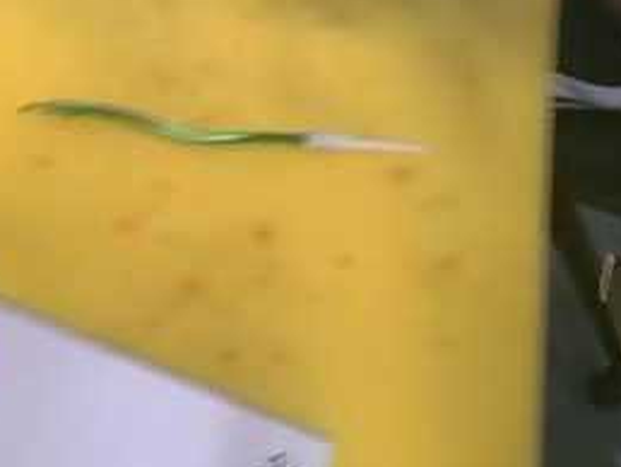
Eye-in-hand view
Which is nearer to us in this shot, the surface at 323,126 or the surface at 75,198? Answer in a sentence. It's the surface at 75,198.
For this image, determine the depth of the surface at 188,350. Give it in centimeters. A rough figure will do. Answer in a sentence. I'd say 23 centimeters.
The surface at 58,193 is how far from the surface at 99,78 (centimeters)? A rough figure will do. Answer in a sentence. It's about 5 centimeters.
